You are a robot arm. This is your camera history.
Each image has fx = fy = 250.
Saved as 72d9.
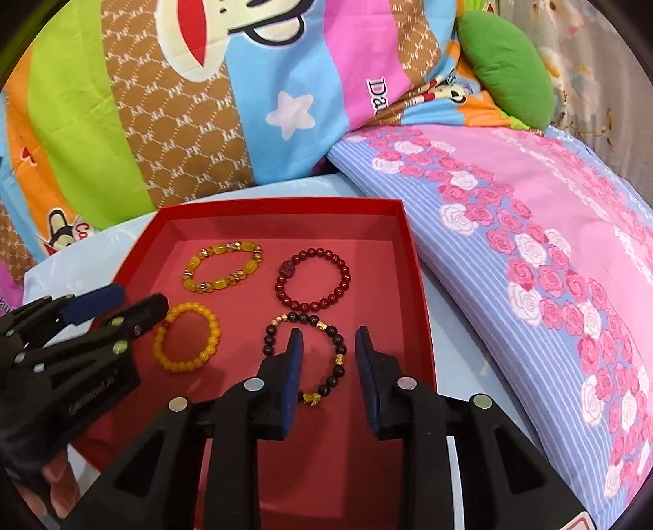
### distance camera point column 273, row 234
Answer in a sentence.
I'd say 23.4 centimetres.

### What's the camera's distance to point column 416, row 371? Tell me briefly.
Approximately 13.4 centimetres.

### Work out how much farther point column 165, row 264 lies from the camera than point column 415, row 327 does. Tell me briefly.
About 8.2 centimetres.

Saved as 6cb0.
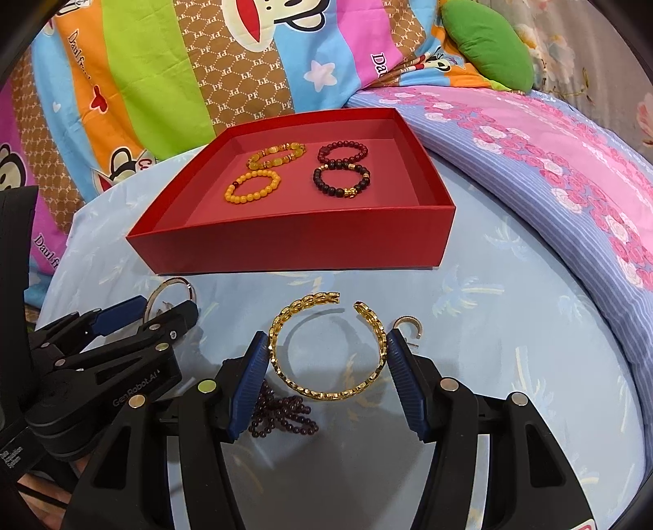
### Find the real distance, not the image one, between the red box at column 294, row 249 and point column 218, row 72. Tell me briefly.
Roughly 36.8 centimetres.

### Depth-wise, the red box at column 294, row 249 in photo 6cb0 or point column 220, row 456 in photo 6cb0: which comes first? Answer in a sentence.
Point column 220, row 456 in photo 6cb0 sits closer.

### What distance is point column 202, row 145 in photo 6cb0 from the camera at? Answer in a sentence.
Point column 202, row 145 in photo 6cb0 sits about 36.0 centimetres away.

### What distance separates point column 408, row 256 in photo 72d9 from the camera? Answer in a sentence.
Its depth is about 17.3 centimetres.

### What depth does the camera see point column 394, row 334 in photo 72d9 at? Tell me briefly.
Somewhere near 17.5 centimetres.

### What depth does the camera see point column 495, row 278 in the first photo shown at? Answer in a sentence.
It's 15.7 centimetres away.

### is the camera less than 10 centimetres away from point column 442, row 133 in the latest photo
no

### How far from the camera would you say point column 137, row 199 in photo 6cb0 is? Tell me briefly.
Depth: 32.4 centimetres.

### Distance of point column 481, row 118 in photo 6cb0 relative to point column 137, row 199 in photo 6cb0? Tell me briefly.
Looks like 55.4 centimetres.

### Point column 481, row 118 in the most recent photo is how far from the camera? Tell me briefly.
About 26.3 centimetres.

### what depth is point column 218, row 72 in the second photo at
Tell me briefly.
28.1 centimetres.

